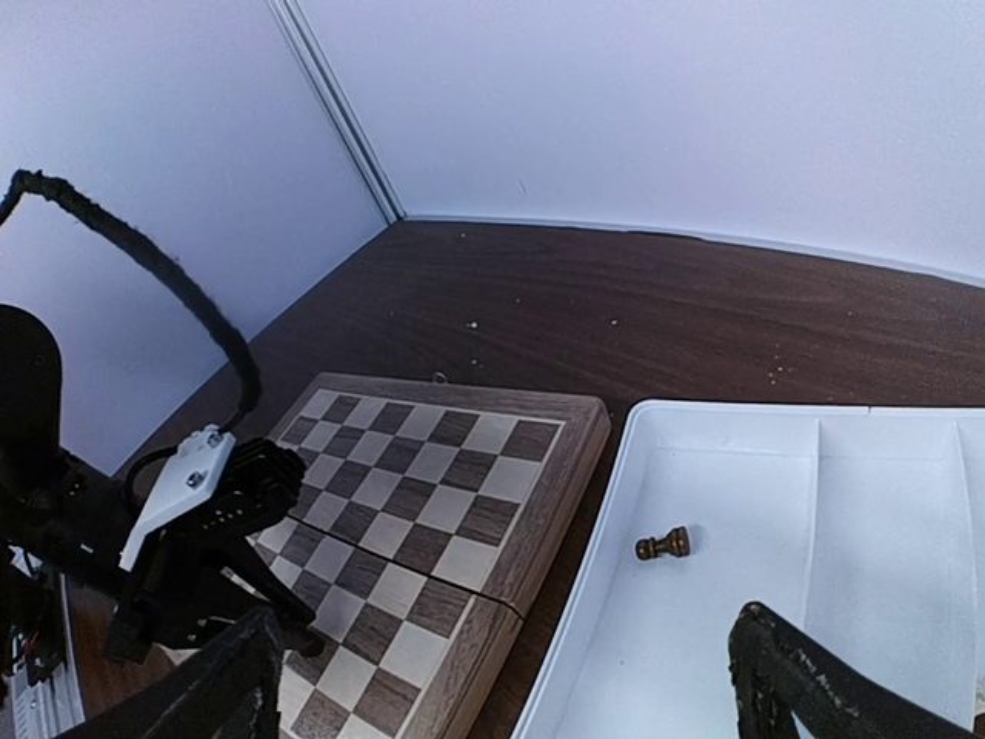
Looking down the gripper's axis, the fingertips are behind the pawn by 12.3 cm.
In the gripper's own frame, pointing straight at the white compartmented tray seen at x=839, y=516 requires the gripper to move down.
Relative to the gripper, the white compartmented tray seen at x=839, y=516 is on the right.
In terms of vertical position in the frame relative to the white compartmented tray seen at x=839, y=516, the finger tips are further down.
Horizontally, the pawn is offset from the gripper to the right.
